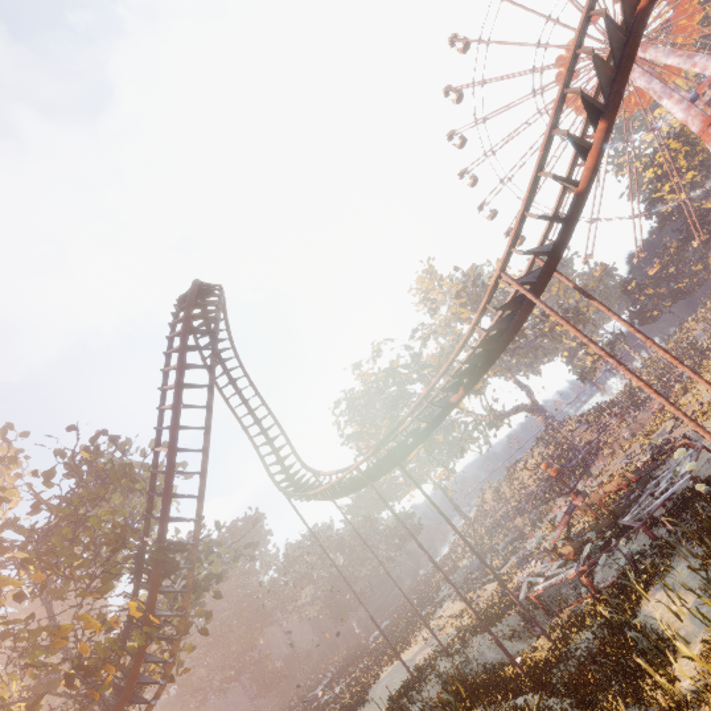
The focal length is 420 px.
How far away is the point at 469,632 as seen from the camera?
22010 mm

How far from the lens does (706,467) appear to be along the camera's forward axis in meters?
20.5

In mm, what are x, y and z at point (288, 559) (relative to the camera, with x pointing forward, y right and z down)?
(66972, -10892, 33157)

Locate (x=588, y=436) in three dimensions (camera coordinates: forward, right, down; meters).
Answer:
(49.15, 26.67, 9.46)

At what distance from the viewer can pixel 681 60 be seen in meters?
40.3

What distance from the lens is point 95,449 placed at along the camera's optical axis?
19508 millimetres

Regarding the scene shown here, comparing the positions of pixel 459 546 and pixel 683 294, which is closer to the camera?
pixel 459 546

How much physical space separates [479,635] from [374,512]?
59.2 metres

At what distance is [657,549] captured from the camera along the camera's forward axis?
15.7m

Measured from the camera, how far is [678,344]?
6862 cm

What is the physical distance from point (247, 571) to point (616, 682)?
65.8 metres

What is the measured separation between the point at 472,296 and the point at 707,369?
1180 inches

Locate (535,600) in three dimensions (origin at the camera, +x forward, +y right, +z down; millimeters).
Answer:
(19615, 8370, 11469)

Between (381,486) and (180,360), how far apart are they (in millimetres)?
64225

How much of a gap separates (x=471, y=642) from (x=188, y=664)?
71.0m

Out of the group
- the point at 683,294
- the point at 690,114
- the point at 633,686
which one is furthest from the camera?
the point at 683,294

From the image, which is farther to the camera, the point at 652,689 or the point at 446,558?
the point at 446,558

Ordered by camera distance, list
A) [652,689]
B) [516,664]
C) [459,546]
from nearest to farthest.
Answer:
[652,689], [516,664], [459,546]

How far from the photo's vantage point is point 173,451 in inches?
647

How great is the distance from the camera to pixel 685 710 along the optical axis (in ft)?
29.2

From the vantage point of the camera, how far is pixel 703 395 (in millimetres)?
33824

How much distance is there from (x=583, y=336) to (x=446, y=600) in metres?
30.4

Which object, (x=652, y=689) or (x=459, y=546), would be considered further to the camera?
(x=459, y=546)
